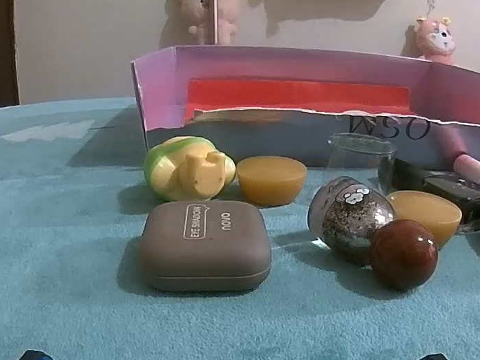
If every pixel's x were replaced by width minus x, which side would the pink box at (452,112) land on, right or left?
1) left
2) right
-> 1
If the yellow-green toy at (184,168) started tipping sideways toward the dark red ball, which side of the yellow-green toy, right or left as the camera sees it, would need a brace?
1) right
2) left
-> 1
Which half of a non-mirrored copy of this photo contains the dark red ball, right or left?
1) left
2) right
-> 2
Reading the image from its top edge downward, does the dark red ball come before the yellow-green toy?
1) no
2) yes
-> 1
